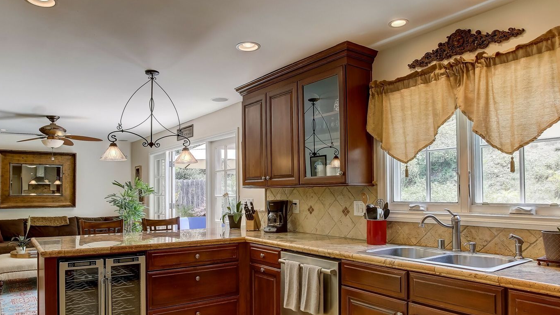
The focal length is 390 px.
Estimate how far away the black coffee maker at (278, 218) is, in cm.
383.6
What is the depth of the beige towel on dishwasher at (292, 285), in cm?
284.8
